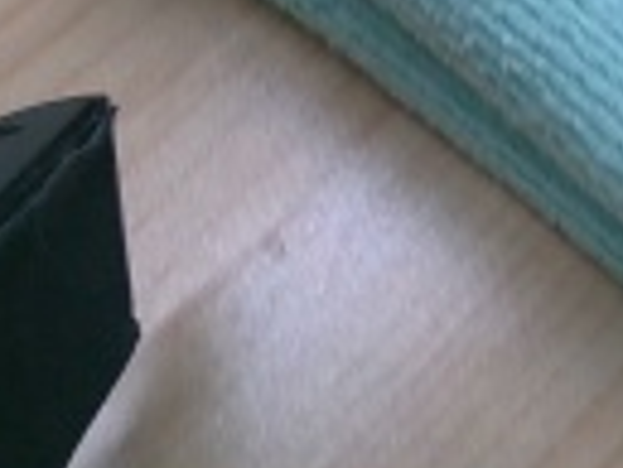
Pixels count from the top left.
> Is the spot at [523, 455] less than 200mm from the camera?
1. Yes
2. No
1. Yes
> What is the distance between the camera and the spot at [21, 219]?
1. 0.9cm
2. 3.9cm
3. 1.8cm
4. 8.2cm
4. 8.2cm
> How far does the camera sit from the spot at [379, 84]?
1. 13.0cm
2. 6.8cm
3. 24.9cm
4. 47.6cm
1. 13.0cm
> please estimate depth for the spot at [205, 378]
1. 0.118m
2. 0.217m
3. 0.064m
1. 0.118m
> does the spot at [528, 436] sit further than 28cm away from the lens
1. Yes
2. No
2. No
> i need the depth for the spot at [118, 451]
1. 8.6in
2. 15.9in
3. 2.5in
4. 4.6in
4. 4.6in
